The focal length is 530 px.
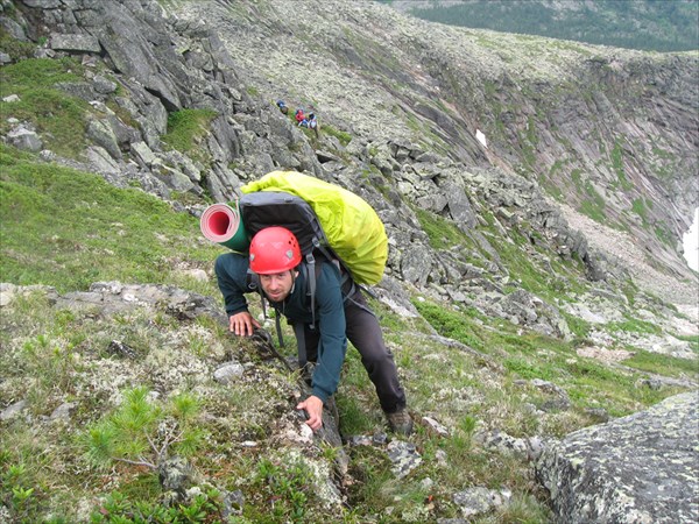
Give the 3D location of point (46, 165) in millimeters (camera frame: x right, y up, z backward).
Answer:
(-10991, 3481, -19188)

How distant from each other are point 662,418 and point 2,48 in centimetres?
2950

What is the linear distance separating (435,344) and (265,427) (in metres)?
10.5

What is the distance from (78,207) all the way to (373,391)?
13.9m

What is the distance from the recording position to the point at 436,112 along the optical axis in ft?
262

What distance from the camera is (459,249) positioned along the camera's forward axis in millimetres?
37188

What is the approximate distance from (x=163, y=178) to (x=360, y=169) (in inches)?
667

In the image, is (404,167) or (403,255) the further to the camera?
(404,167)

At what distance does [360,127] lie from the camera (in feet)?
175

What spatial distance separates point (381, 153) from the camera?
148ft

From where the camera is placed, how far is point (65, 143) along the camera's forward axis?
860 inches

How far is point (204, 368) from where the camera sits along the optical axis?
6223 mm

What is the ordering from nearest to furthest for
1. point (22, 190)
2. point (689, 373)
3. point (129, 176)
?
point (22, 190)
point (129, 176)
point (689, 373)

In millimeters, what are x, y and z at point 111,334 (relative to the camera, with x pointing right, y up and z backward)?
(-3032, -927, -6742)

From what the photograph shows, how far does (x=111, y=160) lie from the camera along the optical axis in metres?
22.9

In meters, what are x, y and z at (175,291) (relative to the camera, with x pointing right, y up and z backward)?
(-2.93, -0.50, -8.91)

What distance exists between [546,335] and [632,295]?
28.4m

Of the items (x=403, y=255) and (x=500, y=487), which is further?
(x=403, y=255)

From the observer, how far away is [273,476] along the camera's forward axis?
4.77 meters

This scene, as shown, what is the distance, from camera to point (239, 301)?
666 centimetres

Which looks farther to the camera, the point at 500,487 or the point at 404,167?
the point at 404,167

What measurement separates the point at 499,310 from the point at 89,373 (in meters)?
27.0

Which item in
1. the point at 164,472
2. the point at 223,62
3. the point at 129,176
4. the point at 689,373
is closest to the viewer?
the point at 164,472
